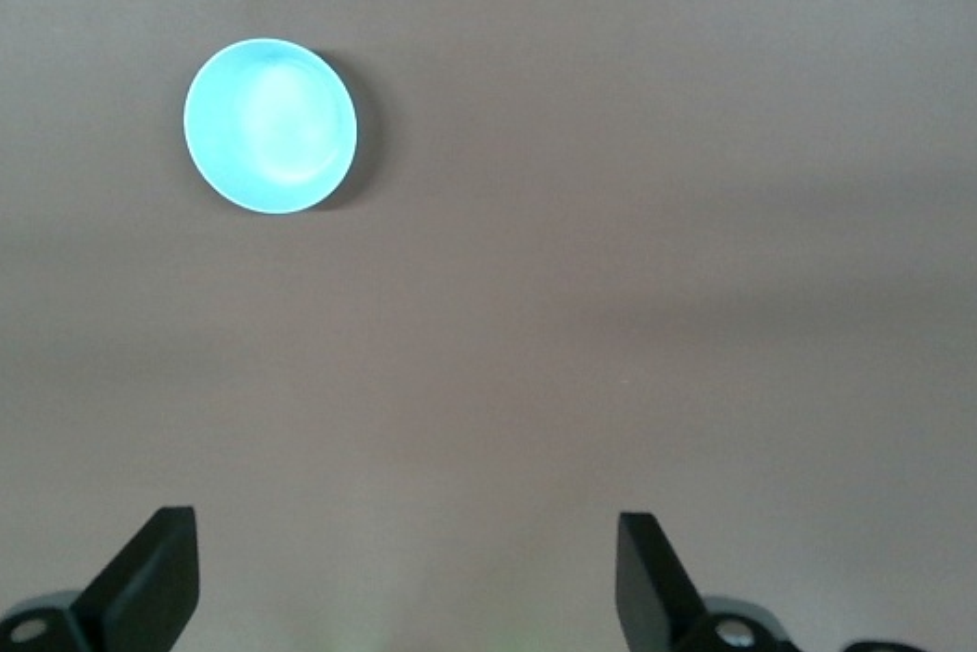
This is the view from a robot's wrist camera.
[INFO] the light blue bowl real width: 12.2 cm
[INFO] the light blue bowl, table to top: 2.6 cm
